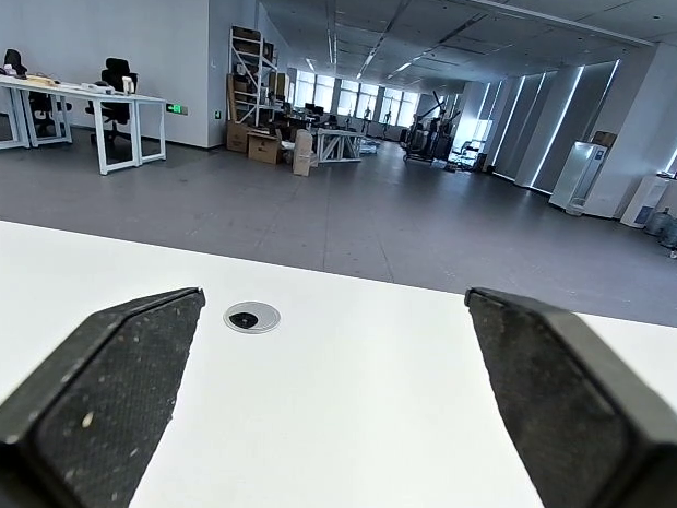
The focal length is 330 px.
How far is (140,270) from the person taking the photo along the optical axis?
0.395 m

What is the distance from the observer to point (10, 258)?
372 millimetres

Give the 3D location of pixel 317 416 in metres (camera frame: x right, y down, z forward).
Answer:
(-0.016, 0.125, 0.247)

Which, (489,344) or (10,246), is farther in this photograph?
(10,246)

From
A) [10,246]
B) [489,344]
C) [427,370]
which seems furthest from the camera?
[10,246]

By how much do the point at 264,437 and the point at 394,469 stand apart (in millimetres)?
92

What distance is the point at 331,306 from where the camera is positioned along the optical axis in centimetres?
39.4

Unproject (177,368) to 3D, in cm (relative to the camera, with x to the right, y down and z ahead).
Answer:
(-4.2, 3.0, 8.4)

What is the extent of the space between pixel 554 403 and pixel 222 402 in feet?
0.789

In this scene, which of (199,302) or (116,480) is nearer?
(116,480)

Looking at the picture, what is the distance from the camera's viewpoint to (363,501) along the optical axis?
19.6 cm

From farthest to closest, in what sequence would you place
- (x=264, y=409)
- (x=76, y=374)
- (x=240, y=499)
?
(x=264, y=409)
(x=240, y=499)
(x=76, y=374)

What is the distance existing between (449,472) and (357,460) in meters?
0.066

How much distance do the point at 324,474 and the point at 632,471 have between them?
205mm

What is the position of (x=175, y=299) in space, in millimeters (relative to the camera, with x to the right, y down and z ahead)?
(-42, 12, 84)

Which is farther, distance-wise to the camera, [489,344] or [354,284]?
[354,284]

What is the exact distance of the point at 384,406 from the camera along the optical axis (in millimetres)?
267

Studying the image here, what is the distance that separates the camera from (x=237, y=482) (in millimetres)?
194

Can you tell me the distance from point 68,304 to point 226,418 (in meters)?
0.213

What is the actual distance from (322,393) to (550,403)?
0.232m

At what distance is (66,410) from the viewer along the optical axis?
1.92 inches

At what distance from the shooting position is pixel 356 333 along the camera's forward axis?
352 millimetres

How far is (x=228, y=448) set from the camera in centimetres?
21.3
